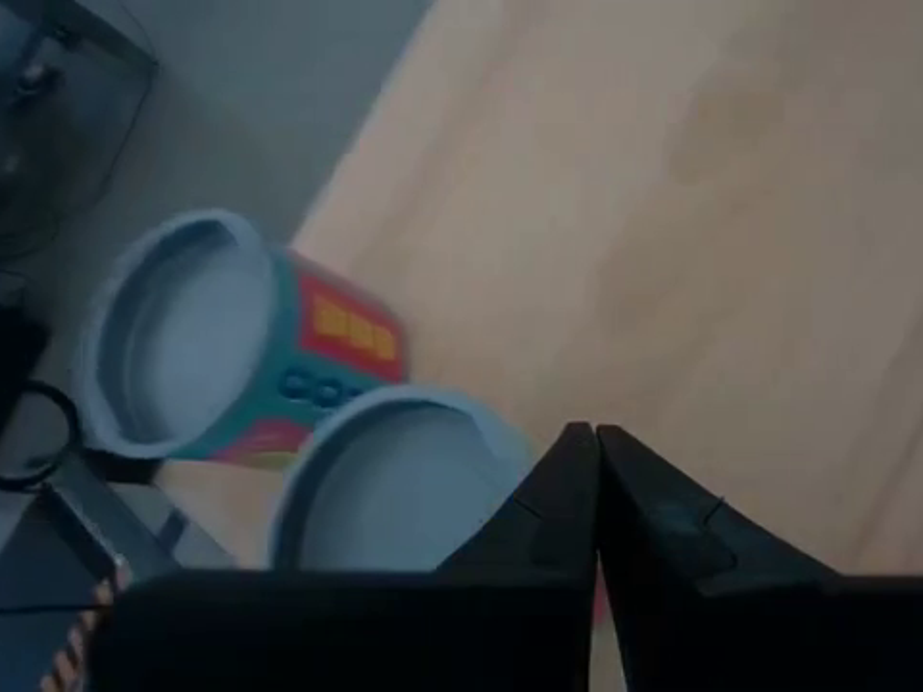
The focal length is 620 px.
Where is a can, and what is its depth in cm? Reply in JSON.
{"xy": [233, 343], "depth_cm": 15.2}
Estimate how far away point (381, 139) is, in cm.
22.6
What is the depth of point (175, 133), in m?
2.026
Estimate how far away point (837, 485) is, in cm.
14.3
